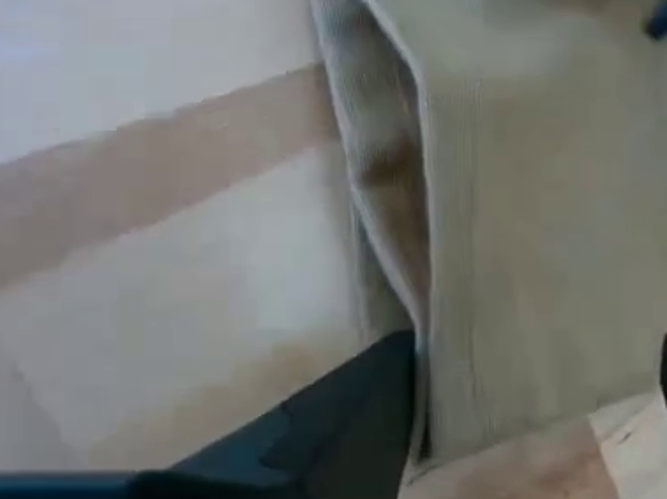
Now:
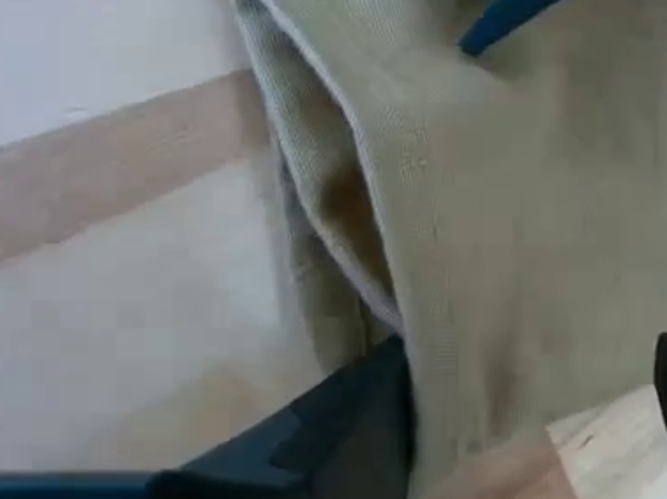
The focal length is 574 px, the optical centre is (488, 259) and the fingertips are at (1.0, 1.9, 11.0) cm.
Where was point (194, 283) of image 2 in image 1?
[260, 270]
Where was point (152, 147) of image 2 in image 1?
[230, 138]
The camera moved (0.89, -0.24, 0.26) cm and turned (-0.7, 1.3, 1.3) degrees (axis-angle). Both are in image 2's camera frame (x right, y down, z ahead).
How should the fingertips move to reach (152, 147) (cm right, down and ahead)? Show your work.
Same point in image 1: (230, 138)
Lens distortion: small
With the camera's turn undone = (230, 138) rotated by (0.7, -1.3, -1.3) degrees = (211, 135)
Shift in x = 211 - 152 = 59 px
Pixels from centre = 211 - 488 = -277 px
Depth = (focal length * move right - pixels from centre * move ahead) / shift = (574 * 0.89 - (-277) * 0.26) / 59 = (510.86 - (-72.02)) / 59 = 582.88 / 59 = 9.9 cm
Right of the camera = (x - centre x) * depth / focal length = (152 - 488) * 9.9 / 574 = -5.8 cm
Down from the camera = (y - centre y) * depth / focal length = (147 - 259) * 9.9 / 574 = -1.9 cm
Offset = (right, down, depth) - fingertips = (-5.8, -1.9, 9.9) - (1.0, 1.9, 11.0) = (-6.8, -3.8, -1.1) cm
Between the fingers? no
